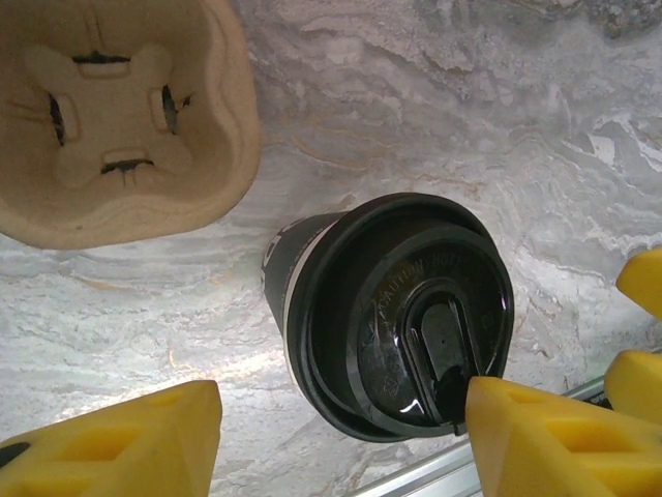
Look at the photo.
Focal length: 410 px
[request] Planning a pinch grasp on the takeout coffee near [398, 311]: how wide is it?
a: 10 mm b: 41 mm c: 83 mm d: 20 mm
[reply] c: 83 mm
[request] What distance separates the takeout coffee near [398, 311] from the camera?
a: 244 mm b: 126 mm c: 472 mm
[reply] b: 126 mm
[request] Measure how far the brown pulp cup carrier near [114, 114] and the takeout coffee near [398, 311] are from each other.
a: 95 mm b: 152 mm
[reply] b: 152 mm
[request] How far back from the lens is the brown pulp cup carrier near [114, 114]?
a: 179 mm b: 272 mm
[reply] a: 179 mm
